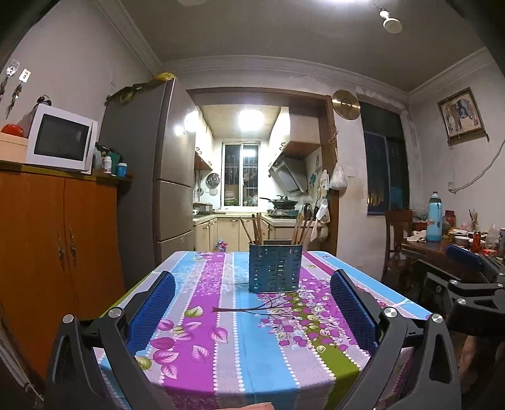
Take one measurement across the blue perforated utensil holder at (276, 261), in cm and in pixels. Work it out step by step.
Real span ~ 14.1 cm
Edge pixels: (249, 266), (300, 266)
Apparent span = 300 - 249 = 51 px
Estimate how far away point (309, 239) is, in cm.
197.3
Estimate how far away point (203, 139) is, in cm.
279.8
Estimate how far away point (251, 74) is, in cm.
161.8
